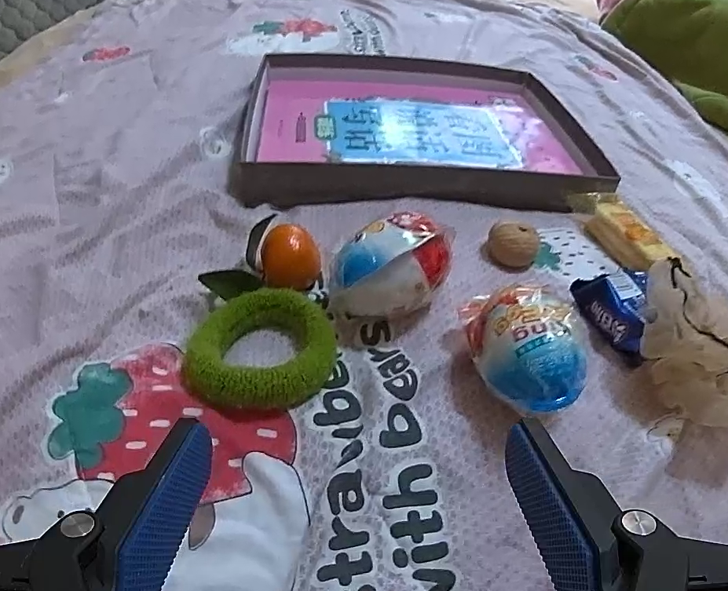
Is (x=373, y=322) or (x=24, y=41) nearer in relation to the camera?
(x=373, y=322)

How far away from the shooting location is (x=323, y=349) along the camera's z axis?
0.747 ft

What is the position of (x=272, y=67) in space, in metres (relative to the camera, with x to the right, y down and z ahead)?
(-0.098, -0.243, 0.470)

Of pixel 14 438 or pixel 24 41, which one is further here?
pixel 24 41

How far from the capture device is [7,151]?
1.159ft

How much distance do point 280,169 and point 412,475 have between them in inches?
8.61

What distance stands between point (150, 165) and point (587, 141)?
0.379 m

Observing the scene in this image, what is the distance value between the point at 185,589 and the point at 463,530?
11.4 centimetres

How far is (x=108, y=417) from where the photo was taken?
0.196 m

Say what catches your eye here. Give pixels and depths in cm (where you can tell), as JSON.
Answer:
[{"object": "cream scrunchie", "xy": [697, 368], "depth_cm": 19.7}, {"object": "tan ball", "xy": [510, 244], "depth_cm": 28.8}, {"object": "green hair ring", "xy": [257, 348]}, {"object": "blue packet", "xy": [611, 313], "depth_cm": 25.2}, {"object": "dark shallow box", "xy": [246, 136], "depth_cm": 34.3}, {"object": "yellow snack pack", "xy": [627, 231], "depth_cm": 30.5}]

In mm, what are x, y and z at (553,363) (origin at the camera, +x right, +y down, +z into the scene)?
(77, 28, 185)

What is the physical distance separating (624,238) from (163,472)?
0.323 m

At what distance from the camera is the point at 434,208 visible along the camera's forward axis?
33.8 cm

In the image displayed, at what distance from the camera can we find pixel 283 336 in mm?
249

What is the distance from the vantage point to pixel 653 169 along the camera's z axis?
43.6cm

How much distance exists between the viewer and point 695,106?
1.974ft

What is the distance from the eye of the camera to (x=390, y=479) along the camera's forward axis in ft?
0.628

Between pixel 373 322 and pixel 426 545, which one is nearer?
pixel 426 545
